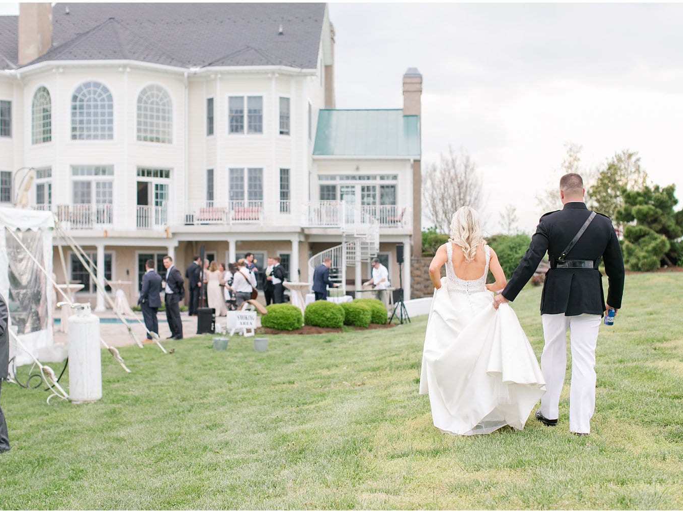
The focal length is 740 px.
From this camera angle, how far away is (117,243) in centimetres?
2692

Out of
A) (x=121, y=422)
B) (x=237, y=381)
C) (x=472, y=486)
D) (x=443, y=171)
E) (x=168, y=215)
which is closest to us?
(x=472, y=486)

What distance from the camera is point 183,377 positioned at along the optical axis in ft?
39.0

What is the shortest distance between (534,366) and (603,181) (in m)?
32.1

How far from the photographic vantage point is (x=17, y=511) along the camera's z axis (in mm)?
5709

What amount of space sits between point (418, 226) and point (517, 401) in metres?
25.7

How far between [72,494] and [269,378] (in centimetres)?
525

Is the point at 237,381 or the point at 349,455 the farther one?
the point at 237,381

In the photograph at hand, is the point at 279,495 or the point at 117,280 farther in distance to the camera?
the point at 117,280

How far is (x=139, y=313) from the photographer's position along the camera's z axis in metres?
25.5

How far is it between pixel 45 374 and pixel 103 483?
483 centimetres

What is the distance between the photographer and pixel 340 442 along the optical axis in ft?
21.3

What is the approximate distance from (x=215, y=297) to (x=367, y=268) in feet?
27.6

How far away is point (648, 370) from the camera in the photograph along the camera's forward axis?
321 inches

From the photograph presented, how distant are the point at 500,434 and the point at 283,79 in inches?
944

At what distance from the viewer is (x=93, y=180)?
89.1 feet

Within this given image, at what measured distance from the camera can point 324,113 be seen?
105ft

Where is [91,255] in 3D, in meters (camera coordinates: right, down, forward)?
(-9.55, -0.03, 28.45)

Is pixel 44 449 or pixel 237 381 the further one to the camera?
pixel 237 381

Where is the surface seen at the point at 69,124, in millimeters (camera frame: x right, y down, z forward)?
(-9855, -4762, 26993)

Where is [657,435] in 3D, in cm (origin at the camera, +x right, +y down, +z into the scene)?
(248, 140, 585)

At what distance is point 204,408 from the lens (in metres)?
9.46

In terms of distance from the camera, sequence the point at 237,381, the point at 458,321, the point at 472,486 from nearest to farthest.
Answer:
the point at 472,486 < the point at 458,321 < the point at 237,381
